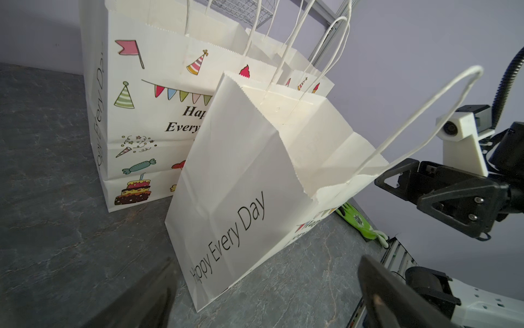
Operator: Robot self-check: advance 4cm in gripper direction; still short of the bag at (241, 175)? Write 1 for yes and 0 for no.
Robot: 1
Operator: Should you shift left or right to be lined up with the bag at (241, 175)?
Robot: left
